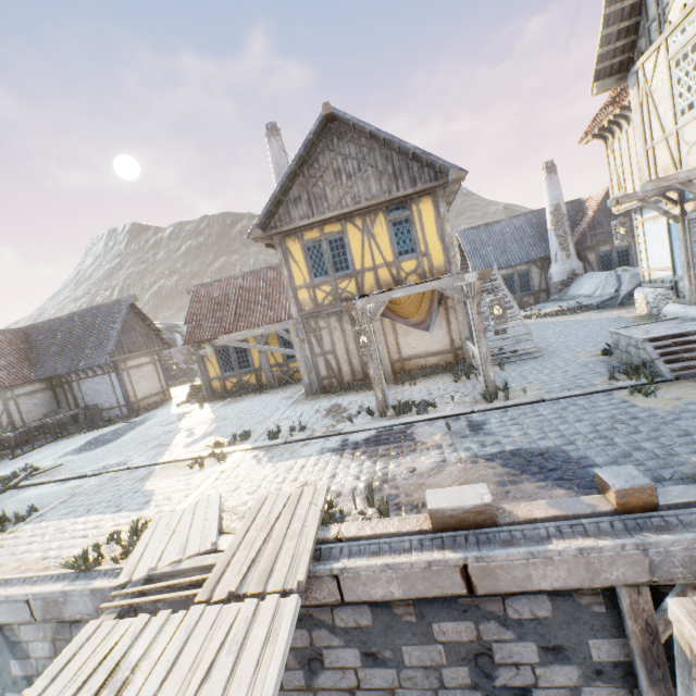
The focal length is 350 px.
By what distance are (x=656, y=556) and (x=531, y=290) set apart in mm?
20690

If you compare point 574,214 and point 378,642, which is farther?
point 574,214

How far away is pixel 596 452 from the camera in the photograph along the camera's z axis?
16.8ft

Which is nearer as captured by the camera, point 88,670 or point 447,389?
point 88,670

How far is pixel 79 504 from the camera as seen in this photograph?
7.90m

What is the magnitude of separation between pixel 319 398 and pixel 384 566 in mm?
8589

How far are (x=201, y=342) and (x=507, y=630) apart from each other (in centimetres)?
1598

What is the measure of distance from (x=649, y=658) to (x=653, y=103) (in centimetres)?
1087

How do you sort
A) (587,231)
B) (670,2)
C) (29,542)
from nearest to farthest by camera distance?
(29,542)
(670,2)
(587,231)

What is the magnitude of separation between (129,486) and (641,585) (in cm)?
943

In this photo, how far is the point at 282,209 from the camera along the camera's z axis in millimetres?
11820

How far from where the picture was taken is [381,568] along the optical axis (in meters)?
3.88

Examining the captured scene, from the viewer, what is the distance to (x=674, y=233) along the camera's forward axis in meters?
8.70

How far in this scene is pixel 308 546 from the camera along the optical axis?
13.5ft

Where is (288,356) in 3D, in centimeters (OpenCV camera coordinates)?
(-275, 38, 1617)

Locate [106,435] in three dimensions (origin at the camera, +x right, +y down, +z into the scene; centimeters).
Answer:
(-1024, 371, 1473)

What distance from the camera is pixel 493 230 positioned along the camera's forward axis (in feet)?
74.9

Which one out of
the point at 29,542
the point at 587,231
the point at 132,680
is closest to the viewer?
the point at 132,680

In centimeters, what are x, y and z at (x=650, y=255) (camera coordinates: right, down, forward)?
(1088, -334, 1250)

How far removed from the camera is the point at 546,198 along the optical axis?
65.0 feet

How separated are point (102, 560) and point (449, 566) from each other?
526cm

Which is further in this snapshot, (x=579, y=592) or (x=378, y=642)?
(x=378, y=642)

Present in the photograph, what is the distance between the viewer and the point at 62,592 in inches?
188
